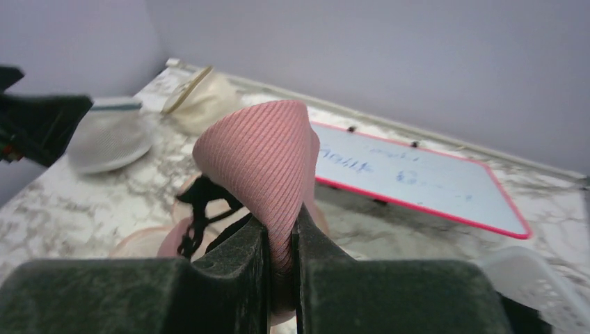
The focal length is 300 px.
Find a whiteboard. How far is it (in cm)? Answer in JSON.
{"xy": [447, 186], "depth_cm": 49.3}
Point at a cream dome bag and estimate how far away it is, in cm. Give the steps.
Pixel: (203, 100)
Opposite edges: (174, 118), (230, 83)
Size in the image = √((230 − 174)² + (118 − 83)²) = 66 px
True size ≈ 15.4 cm
Depth = focal length × true size / size in the image = 300 × 15.4 / 66 = 70.0 cm
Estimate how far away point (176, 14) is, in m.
0.804
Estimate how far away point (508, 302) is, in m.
0.397
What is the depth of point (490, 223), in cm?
40.3
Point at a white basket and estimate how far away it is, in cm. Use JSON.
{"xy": [525, 280], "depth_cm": 44.9}
